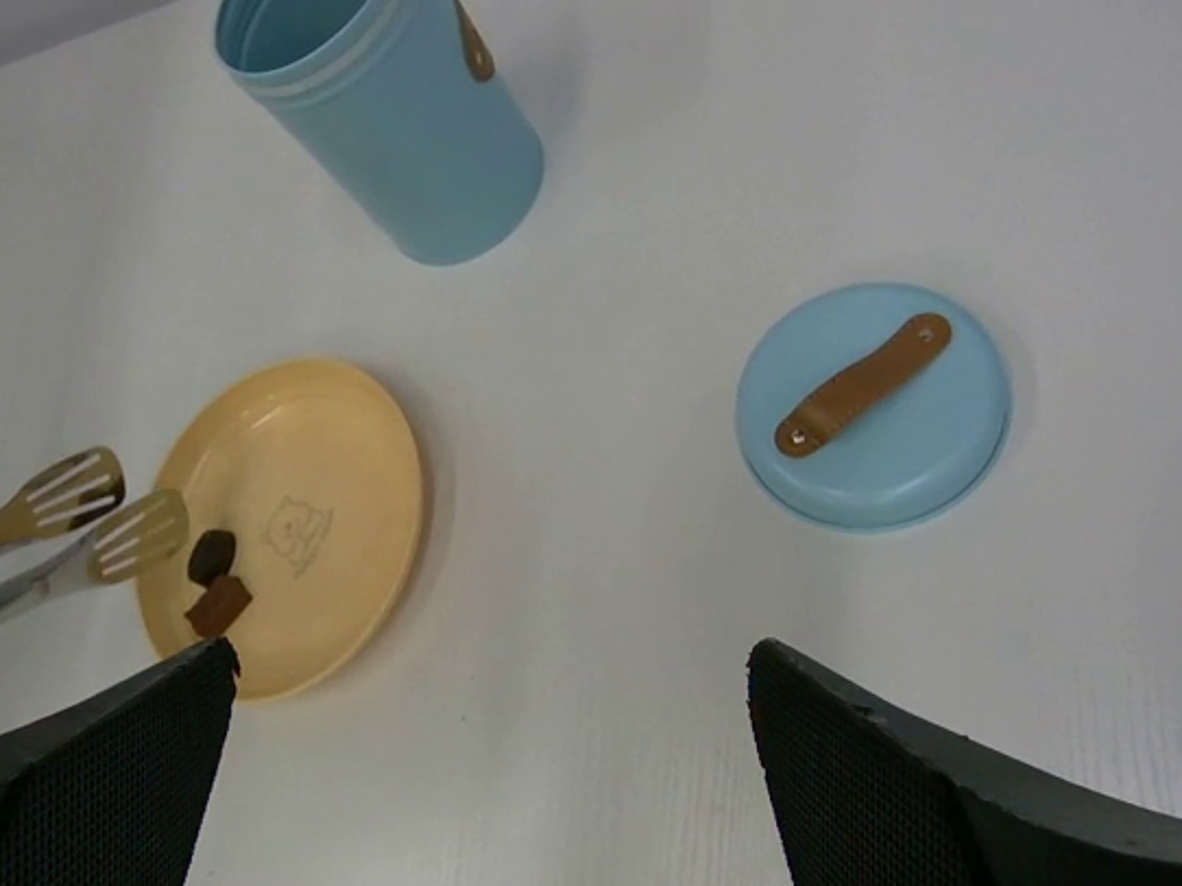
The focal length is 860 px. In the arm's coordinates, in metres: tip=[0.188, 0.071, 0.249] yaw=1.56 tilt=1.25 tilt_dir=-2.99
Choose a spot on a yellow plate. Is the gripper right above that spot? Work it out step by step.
Yellow plate: at (299, 463)
Spot straight below the gripper: (741, 752)
Error right in the image ~ -0.239 m
Error up in the image ~ 0.173 m
Image right, in the arm's axes = (cos(yaw), sin(yaw)) = (cos(1.56), sin(1.56)) = (0.011, 1.000)
Image up, in the arm's axes = (-sin(yaw), cos(yaw)) = (-1.000, 0.011)
Move = error right * image right + error up * image up = -0.239 * (0.011, 1.000) + 0.173 * (-1.000, 0.011) = (-0.176, -0.237) m
Goal = tip + move = (0.188, 0.071) + (-0.176, -0.237) = (0.012, -0.166) m
Length of the move = sqrt((-0.176)**2 + (-0.237)**2) = 0.295 m
Lined up (within 0.02 m)? 0.295 >= 0.02, so no
